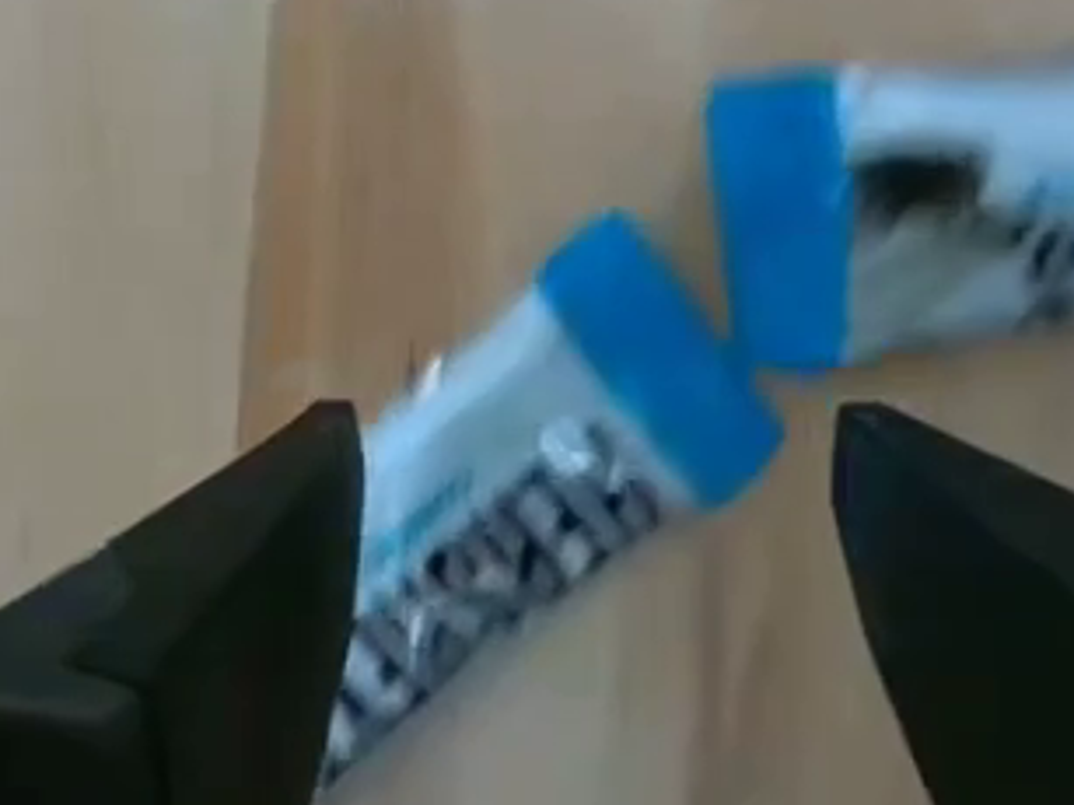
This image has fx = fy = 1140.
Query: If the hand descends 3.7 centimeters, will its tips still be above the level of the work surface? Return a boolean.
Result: false
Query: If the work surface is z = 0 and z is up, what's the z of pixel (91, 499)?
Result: about 0.0 centimeters
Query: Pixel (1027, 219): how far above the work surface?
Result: about 1.9 centimeters
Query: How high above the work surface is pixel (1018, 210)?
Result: about 1.9 centimeters
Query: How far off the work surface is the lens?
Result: about 12.8 centimeters
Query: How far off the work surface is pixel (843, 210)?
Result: about 1.5 centimeters
